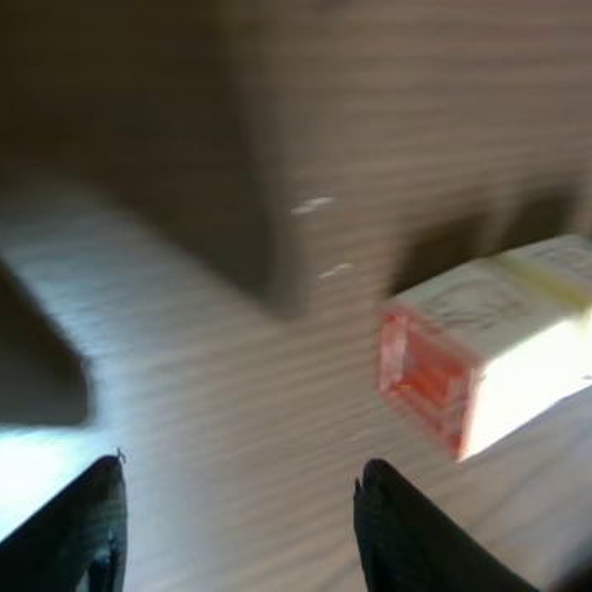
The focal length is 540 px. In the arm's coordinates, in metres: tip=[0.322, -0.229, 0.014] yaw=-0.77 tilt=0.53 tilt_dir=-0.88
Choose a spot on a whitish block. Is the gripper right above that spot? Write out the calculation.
Whitish block: pixel (481, 342)
Where the gripper would land: (183, 410)
Gap right in the picture: about 0.056 m
Gap up in the picture: about 0.014 m
Picture right, in the arm's axes = (cos(yaw), sin(yaw)) = (cos(-0.77), sin(-0.77)) = (0.718, -0.696)
Picture up, in the arm's axes = (-sin(yaw), cos(yaw)) = (0.696, 0.718)
Move = gap right * picture right + gap up * picture up = 0.056 * (0.718, -0.696) + 0.014 * (0.696, 0.718) = (0.050, -0.029) m
Goal = tip + move = (0.322, -0.229) + (0.050, -0.029) = (0.372, -0.258) m
Distance to move = sqrt(0.050^2 + (-0.029)^2) = 0.058 m
Lined up (within 0.02 m)? 0.058 >= 0.02, so no
